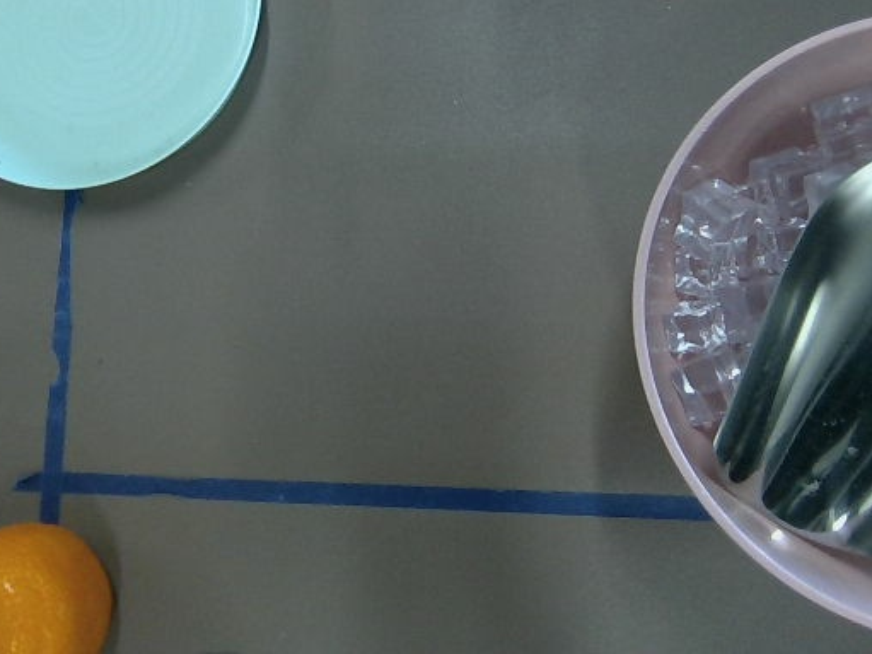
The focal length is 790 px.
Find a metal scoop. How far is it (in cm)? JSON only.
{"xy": [842, 419], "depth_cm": 26.9}
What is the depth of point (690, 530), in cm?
33.9
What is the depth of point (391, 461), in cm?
35.9
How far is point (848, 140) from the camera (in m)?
0.308
